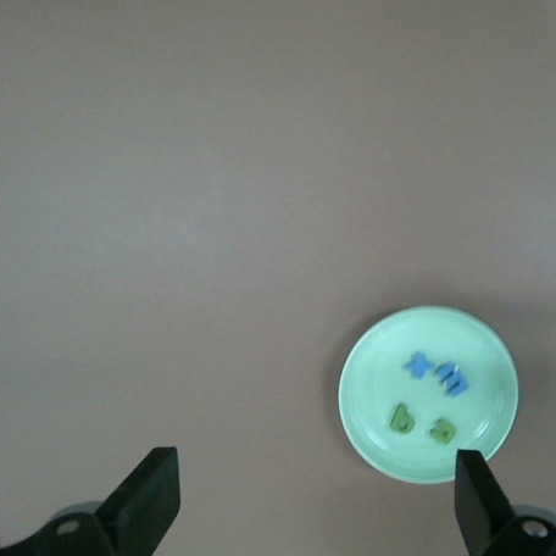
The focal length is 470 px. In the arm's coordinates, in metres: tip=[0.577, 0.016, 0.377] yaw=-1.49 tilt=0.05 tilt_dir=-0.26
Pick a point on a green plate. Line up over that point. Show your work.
Green plate: at (373, 390)
Going straight down, the gripper lands at: (332, 339)
Offset right in the image ~ 0.046 m
Offset up in the image ~ -0.060 m
Image right, in the arm's axes = (cos(yaw), sin(yaw)) = (cos(-1.49), sin(-1.49)) = (0.081, -0.997)
Image up, in the arm's axes = (-sin(yaw), cos(yaw)) = (0.997, 0.081)
Move = offset right * image right + offset up * image up = 0.046 * (0.081, -0.997) + (-0.060) * (0.997, 0.081) = (-0.056, -0.051) m
Goal = tip + move = (0.577, 0.016) + (-0.056, -0.051) = (0.521, -0.035) m
Length of the move = sqrt((-0.056)**2 + (-0.051)**2) = 0.076 m
Lined up to begin with (within 0.02 m)? 0.076 >= 0.02, so no
